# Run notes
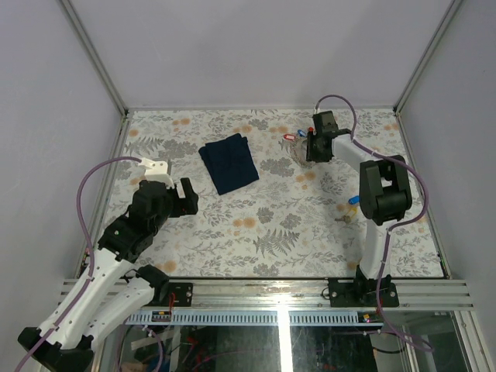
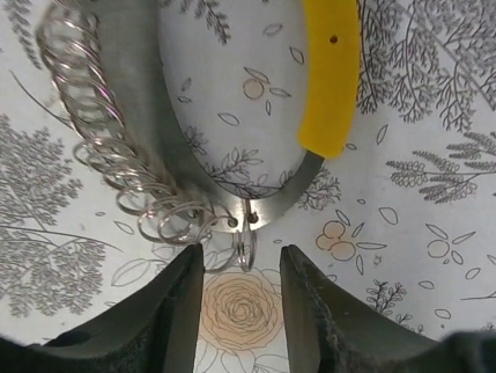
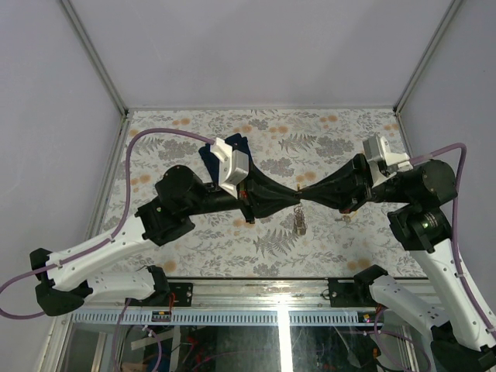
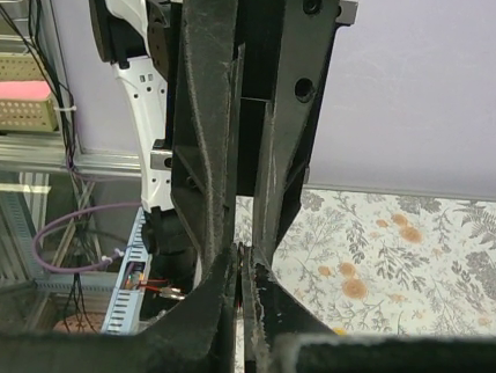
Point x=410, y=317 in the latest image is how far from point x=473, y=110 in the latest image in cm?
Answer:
43.0
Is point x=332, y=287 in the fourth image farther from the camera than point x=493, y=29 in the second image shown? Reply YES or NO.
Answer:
YES
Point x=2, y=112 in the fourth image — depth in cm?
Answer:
96.5
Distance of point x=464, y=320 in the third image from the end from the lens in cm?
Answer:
18.4
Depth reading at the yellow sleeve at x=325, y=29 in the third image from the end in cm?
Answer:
15.2
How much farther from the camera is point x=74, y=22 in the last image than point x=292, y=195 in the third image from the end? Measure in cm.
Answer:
59.6
